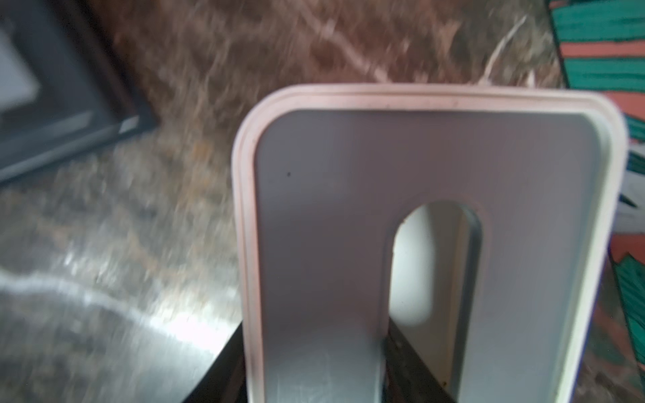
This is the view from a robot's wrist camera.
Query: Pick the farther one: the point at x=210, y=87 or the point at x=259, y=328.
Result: The point at x=210, y=87.
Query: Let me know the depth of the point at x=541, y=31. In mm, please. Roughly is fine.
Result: 161 mm.
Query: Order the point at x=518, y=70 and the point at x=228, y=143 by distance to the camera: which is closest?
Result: The point at x=228, y=143.
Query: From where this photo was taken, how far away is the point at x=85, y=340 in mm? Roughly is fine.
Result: 115 mm.
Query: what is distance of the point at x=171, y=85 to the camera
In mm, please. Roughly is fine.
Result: 102 mm.
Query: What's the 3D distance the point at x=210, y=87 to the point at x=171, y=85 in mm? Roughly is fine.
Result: 16 mm.
